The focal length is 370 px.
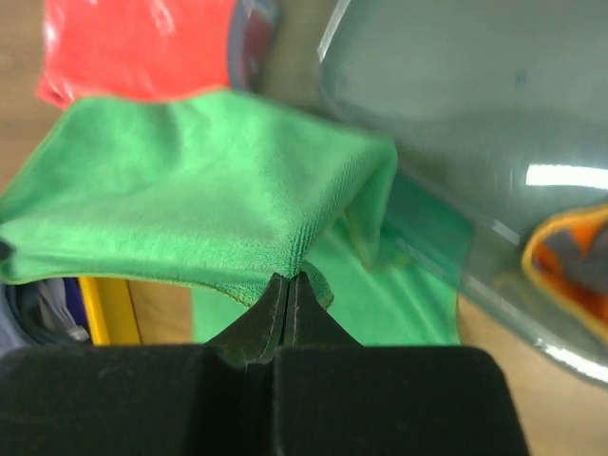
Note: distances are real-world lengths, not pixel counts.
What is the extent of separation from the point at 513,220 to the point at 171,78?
0.327 meters

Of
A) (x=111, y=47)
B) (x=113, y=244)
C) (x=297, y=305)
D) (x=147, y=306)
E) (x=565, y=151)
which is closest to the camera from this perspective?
(x=297, y=305)

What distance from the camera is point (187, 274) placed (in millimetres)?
173

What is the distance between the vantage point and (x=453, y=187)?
28.4 cm

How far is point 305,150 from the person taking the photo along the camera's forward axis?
0.215m

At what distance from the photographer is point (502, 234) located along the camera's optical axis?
0.272m

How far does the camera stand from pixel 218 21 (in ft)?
1.029

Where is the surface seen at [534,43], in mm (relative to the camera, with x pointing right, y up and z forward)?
(156, 128, 252)

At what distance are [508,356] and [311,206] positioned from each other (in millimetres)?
213

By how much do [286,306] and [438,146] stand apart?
0.226 metres

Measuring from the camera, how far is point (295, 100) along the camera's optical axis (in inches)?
13.23

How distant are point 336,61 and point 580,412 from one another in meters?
0.325

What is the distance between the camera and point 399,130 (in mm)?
298

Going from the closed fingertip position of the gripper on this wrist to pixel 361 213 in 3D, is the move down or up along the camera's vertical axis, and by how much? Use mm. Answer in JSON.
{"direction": "up", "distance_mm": 30}

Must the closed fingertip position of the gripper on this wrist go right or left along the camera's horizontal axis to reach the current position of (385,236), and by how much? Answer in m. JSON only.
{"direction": "right", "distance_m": 0.070}

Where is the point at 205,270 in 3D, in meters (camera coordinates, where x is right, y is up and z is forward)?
(-0.045, -0.018, 0.168)

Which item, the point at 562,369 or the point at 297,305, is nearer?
the point at 297,305

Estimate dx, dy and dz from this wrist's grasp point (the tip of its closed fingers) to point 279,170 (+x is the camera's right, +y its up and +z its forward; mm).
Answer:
(-8, 51, 50)

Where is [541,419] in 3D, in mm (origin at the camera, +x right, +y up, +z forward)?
(173, -140, 272)

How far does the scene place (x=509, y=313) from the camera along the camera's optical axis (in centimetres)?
27.5

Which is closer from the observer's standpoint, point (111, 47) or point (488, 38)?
point (488, 38)

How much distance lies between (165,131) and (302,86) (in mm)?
133

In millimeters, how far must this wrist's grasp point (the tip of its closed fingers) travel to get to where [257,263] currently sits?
16

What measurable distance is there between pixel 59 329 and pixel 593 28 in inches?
21.32

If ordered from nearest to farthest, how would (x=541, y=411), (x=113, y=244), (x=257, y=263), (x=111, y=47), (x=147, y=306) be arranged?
(x=257, y=263) → (x=113, y=244) → (x=541, y=411) → (x=111, y=47) → (x=147, y=306)

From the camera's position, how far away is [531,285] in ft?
0.875

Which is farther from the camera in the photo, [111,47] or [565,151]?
[111,47]
